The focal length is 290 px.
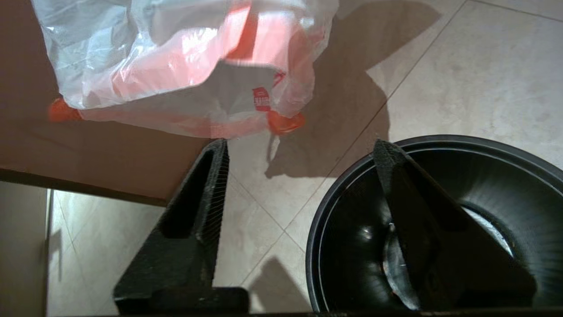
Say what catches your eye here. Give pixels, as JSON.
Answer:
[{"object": "bin", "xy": [524, 199]}]

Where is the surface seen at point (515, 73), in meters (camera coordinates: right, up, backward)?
(0.417, 0.151, -0.514)

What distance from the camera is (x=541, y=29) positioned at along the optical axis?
0.519 metres

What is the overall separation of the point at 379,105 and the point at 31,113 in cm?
64.4

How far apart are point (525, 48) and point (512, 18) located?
7.2cm

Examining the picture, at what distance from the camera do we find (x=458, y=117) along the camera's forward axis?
537 millimetres

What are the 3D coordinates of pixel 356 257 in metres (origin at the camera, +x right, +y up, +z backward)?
(0.107, -0.144, -0.419)

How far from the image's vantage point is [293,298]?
0.539 meters

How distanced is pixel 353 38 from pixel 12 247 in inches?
52.56

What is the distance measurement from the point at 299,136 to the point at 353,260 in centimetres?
34.2

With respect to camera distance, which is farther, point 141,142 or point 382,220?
point 141,142

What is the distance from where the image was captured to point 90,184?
1.993 feet

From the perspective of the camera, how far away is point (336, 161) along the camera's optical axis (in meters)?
0.615

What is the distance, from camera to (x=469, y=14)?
592mm

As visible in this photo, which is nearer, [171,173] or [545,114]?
[545,114]

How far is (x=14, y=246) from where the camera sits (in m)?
1.027

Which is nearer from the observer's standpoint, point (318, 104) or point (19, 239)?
point (318, 104)

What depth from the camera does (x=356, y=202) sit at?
38.1cm
